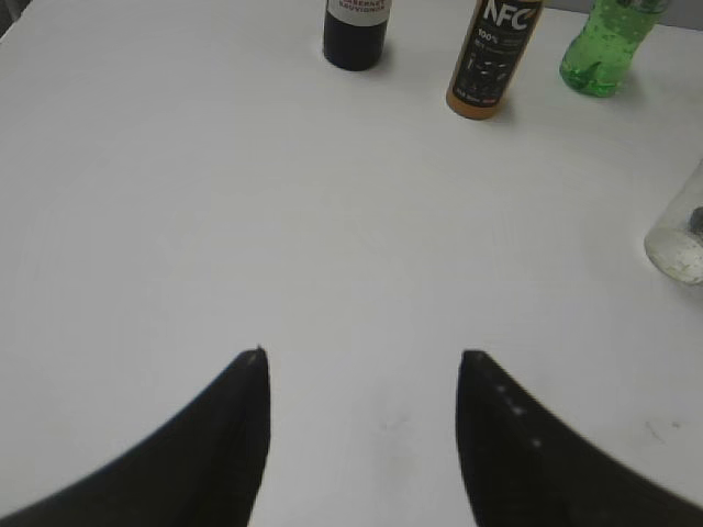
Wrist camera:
the NFC bottle located at (494, 56) lateral side vs the fingertips: right
L/R of the cup located at (682, 235) w.r.t. gripper: right
wrist image vertical delta from the gripper's centerline to the NFC bottle located at (494, 56) (cm; positive means up): 6.4
TCP to the NFC bottle located at (494, 56) along tool axis (cm): 38.9
